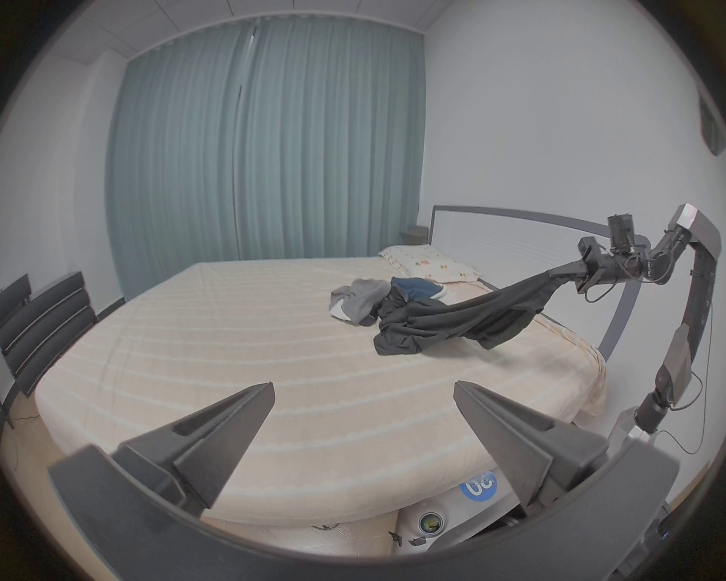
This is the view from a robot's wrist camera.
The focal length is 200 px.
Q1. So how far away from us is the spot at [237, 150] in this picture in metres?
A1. 1.24 meters

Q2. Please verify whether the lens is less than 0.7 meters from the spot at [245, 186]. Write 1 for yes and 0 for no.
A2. 0

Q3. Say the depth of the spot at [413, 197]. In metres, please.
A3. 1.79 meters

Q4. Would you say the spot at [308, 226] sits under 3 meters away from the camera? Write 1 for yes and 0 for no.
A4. 1

